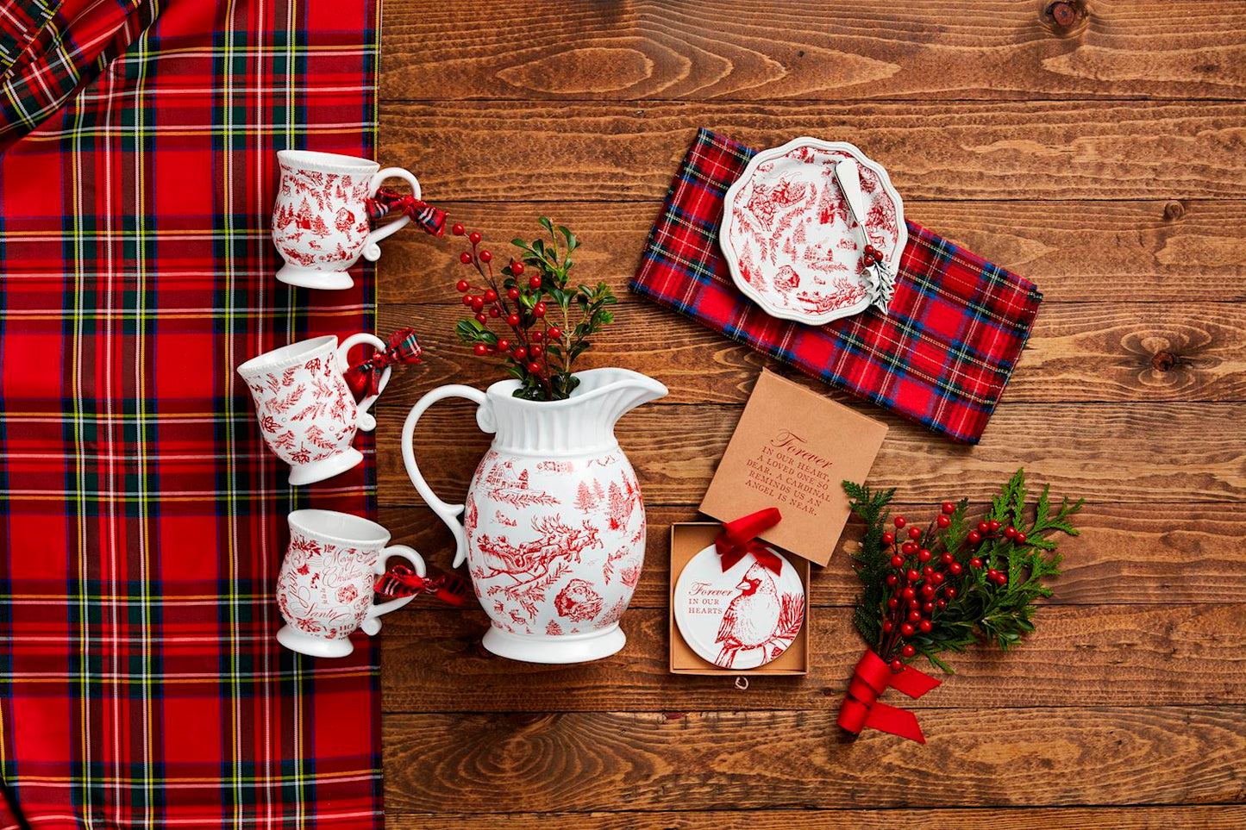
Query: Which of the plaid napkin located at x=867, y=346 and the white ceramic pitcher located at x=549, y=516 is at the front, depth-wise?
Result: white ceramic pitcher
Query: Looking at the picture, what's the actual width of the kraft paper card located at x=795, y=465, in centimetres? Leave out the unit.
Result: 11.9
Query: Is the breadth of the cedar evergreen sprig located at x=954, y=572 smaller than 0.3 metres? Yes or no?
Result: yes
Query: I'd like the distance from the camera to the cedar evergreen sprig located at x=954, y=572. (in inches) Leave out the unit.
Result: 34.1
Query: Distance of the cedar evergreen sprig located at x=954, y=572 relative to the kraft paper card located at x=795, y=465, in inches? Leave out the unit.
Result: 6.4
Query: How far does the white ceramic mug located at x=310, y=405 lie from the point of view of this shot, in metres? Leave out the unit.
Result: 0.794
